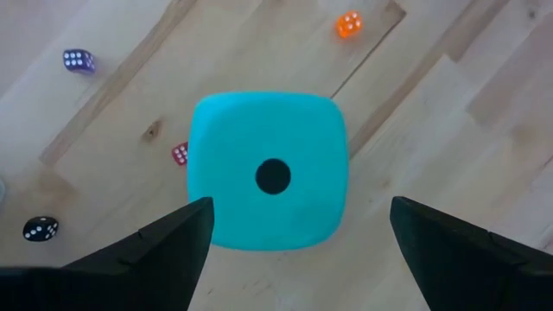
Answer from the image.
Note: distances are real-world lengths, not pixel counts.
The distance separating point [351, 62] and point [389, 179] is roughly 97 mm.
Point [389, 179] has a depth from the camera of 225 mm.
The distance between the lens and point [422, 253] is 87 mm.
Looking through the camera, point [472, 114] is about 229 mm away.
